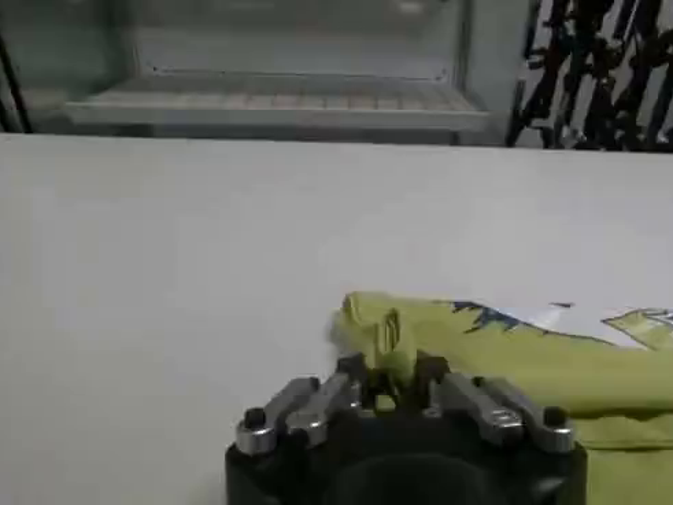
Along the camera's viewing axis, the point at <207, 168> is 47.9 cm out.
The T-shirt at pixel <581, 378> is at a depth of 19.7 cm.
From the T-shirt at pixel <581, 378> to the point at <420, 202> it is 23.9 cm.
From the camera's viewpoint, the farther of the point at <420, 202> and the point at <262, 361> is the point at <420, 202>.
